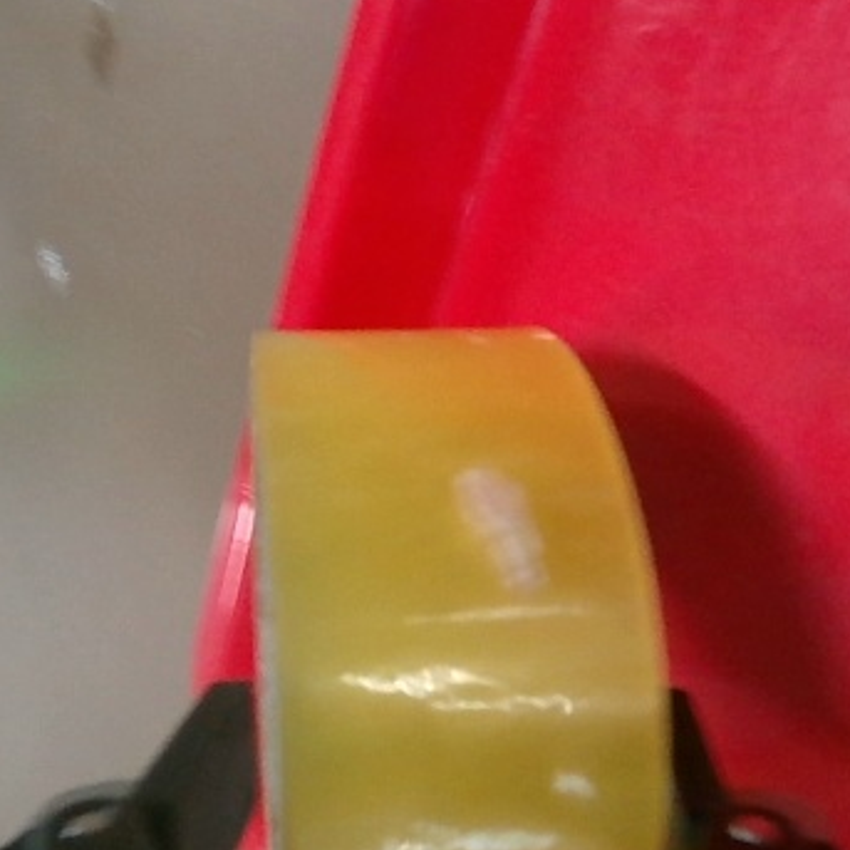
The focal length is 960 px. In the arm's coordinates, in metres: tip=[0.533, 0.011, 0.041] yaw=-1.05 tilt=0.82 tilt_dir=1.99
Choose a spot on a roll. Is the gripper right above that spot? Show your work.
Roll: at (462, 640)
Spot straight below the gripper: (621, 669)
Gap right in the image ≈ 0.036 m, after correcting for the viewing angle (in raw pixels, the point is left of the landing spot)
Gap up in the image ≈ 0.030 m
Image right, in the arm's axes = (cos(yaw), sin(yaw)) = (cos(-1.05), sin(-1.05)) = (0.498, -0.867)
Image up, in the arm's axes = (-sin(yaw), cos(yaw)) = (0.867, 0.498)
Move = gap right * image right + gap up * image up = 0.036 * (0.498, -0.867) + 0.030 * (0.867, 0.498) = (0.044, -0.016) m
New position = tip + move = (0.533, 0.011) + (0.044, -0.016) = (0.577, -0.005) m
Length of the move = sqrt(0.044^2 + (-0.016)^2) = 0.047 m
Lined up (within 0.02 m)? 0.047 >= 0.02, so no
